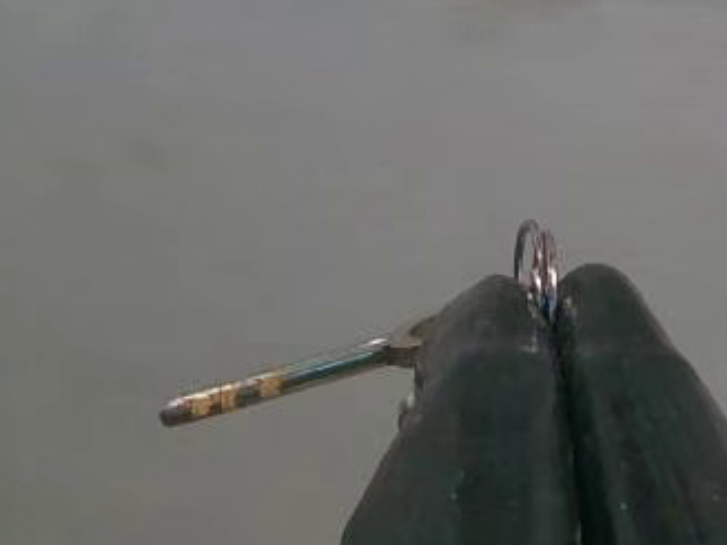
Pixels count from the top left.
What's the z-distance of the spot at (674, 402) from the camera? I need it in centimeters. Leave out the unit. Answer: 6.8
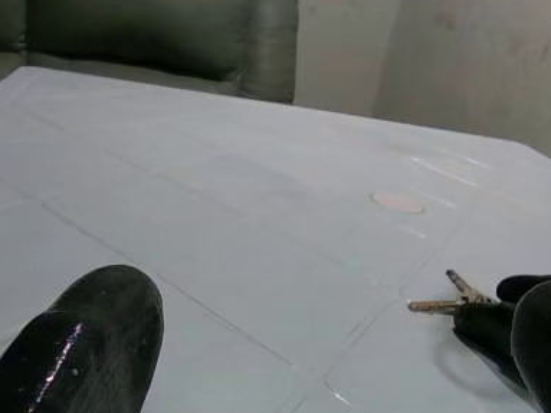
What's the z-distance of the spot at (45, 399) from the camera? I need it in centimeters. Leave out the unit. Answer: 6.3
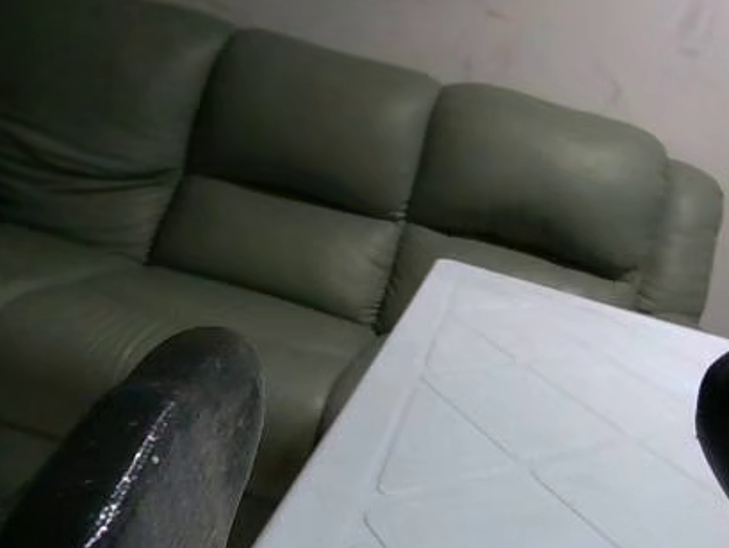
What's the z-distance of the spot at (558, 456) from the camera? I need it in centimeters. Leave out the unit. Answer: 40.5
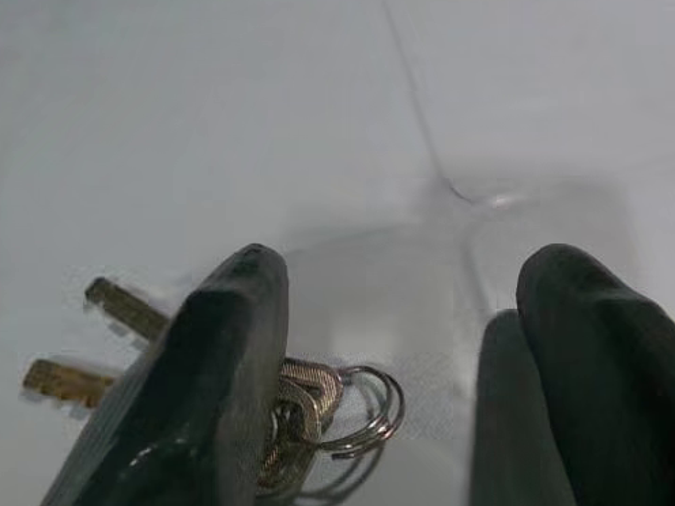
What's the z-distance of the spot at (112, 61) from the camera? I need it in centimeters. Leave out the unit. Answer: 17.0
